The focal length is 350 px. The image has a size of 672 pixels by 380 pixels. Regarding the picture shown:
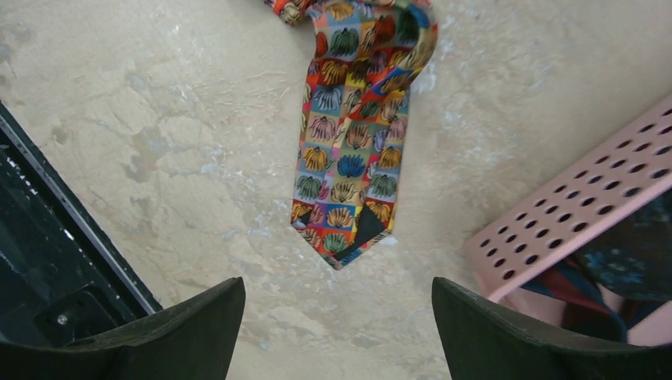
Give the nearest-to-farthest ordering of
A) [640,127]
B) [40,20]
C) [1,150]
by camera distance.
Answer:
1. [640,127]
2. [40,20]
3. [1,150]

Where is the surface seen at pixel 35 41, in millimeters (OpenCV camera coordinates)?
(-223, -111, 247)

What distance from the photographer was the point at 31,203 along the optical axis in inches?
11.10

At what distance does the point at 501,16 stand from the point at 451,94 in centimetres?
5.6

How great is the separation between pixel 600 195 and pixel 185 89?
275mm

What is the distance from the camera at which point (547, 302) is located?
27.0cm

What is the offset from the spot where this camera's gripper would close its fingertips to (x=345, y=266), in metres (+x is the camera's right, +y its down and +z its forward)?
(0.005, 0.022, 0.133)

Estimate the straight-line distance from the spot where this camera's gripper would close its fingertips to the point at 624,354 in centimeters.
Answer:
10.9

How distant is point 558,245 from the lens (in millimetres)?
187

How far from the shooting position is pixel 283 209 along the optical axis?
0.27 metres

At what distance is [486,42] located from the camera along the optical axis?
224 mm

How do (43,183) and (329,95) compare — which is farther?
(43,183)

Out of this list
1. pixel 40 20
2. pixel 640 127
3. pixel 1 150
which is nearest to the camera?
pixel 640 127

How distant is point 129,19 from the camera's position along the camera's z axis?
0.24 m

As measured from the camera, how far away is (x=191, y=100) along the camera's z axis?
0.822ft

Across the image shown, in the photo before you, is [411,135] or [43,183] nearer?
[411,135]

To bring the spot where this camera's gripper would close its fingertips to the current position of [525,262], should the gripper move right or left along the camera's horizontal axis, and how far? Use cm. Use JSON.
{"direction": "right", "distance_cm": 10.5}

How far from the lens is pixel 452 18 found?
0.22 m

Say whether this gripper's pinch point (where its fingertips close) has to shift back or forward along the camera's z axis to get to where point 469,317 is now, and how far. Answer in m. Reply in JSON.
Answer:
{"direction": "back", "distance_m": 0.044}

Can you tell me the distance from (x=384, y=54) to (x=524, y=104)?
0.10 m

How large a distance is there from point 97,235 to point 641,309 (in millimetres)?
431

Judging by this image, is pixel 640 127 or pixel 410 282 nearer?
pixel 640 127

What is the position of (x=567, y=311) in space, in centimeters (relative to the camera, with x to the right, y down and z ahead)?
(17.6, 9.1, 26.5)

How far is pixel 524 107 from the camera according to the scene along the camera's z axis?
234 millimetres

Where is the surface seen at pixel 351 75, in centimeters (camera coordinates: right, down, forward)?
(0.6, -7.9, 22.8)

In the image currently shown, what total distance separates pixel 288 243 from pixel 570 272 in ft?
0.65

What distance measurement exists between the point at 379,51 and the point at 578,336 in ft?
0.62
